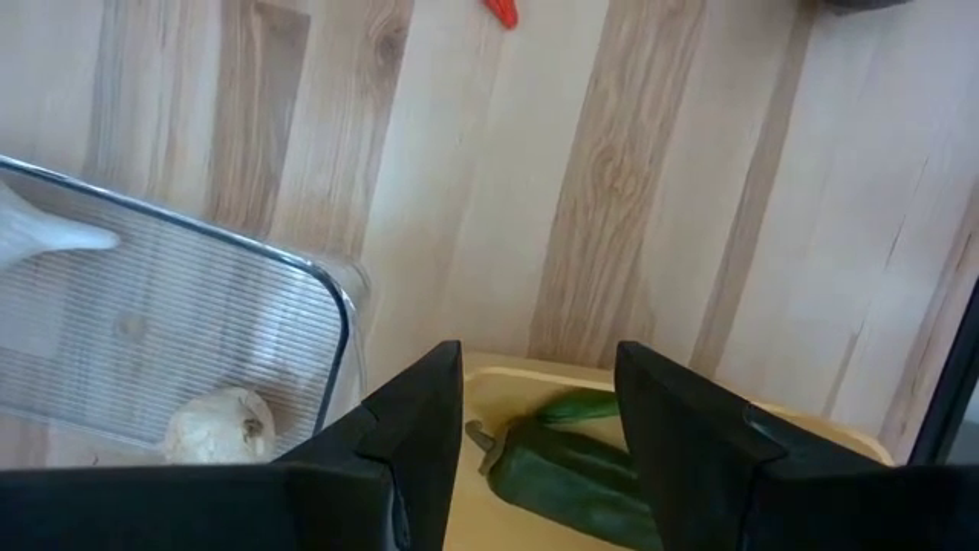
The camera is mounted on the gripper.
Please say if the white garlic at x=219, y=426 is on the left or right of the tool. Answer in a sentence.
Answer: With respect to the fingers, the white garlic at x=219, y=426 is located on the left.
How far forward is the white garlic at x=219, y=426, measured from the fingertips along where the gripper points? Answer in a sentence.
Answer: The forward offset of the white garlic at x=219, y=426 from the gripper's fingertips along the approach axis is 3.1 in.
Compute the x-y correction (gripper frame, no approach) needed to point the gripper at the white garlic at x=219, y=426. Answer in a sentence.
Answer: In the tool frame, pointing the fingers straight at the white garlic at x=219, y=426 calls for a shift of 5.0 in left and 2.9 in down.
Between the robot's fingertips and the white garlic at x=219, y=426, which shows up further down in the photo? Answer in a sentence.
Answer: The white garlic at x=219, y=426 is further down in the photo.
